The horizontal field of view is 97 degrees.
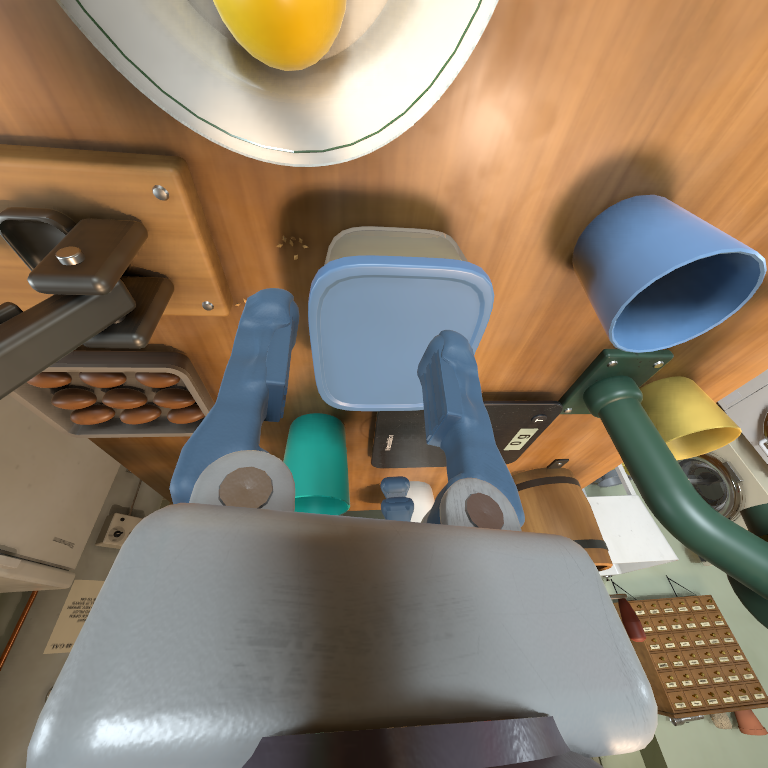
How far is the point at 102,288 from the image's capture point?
15.7 centimetres

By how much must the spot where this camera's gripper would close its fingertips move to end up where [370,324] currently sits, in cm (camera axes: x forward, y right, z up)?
(8.9, -0.1, 2.1)

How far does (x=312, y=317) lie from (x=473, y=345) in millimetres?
109

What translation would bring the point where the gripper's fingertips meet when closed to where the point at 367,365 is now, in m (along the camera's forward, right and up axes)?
(0.120, -0.004, -0.003)

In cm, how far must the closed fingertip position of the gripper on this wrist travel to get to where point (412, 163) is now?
13.3

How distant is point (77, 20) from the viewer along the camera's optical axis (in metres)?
0.13

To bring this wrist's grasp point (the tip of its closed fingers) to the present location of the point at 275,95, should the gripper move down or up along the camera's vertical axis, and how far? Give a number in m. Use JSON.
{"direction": "up", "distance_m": 0.116}

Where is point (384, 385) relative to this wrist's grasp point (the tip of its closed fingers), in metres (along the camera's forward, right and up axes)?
(0.141, 0.008, -0.018)

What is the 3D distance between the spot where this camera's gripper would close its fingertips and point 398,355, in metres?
0.12

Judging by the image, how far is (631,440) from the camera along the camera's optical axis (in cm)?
32.2

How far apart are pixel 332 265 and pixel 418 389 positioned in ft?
0.42

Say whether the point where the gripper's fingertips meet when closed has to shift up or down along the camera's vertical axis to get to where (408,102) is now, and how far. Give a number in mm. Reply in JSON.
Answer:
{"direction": "up", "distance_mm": 114}

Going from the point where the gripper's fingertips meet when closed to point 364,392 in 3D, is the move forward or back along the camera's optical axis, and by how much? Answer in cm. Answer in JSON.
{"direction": "forward", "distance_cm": 14.7}

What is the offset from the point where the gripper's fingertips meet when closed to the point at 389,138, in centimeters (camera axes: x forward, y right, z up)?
(4.4, 1.0, 10.5)

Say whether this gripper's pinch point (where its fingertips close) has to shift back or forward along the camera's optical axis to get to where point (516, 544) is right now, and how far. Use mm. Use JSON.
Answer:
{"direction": "back", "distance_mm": 68}

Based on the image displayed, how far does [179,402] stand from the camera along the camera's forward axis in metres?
0.33

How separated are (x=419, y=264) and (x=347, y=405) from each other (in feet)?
0.46

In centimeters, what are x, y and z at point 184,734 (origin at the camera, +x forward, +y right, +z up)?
(3.0, -1.8, -3.2)

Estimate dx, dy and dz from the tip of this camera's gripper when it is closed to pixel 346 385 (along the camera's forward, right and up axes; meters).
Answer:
(0.138, -0.022, -0.018)

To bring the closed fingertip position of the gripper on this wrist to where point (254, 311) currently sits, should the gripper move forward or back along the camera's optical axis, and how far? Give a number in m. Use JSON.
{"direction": "back", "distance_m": 0.024}
